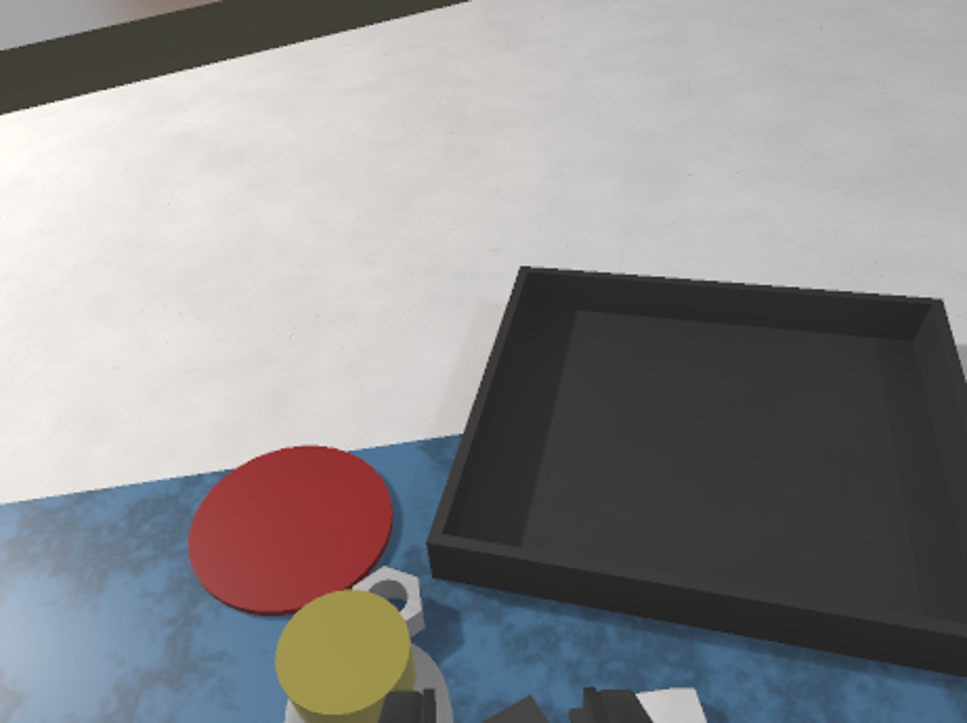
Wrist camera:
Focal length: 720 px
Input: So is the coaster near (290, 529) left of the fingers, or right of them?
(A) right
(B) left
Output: B
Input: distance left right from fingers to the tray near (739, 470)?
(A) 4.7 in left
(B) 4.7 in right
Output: B
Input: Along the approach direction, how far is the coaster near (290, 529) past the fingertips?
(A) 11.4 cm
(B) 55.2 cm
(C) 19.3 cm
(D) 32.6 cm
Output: C
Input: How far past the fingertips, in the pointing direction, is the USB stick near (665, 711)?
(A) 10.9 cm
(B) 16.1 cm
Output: A
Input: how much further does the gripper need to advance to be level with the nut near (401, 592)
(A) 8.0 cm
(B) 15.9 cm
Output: B
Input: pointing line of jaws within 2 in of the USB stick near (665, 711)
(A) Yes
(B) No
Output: B
